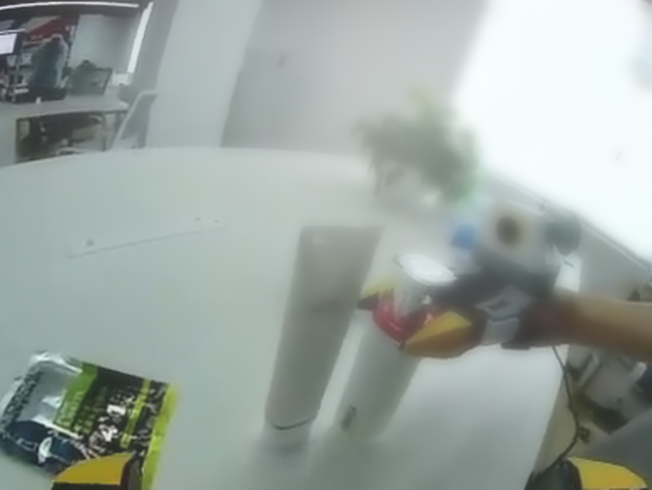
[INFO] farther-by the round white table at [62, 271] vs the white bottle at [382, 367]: 13 cm
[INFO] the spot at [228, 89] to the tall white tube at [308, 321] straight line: 312 cm
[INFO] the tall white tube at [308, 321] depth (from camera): 19 cm
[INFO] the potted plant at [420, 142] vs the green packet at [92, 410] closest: the green packet
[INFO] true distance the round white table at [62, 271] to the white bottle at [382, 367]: 41 cm
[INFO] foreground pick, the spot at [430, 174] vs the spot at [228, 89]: the spot at [430, 174]
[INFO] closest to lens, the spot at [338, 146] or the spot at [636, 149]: the spot at [636, 149]
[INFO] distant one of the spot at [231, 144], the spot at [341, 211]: the spot at [231, 144]
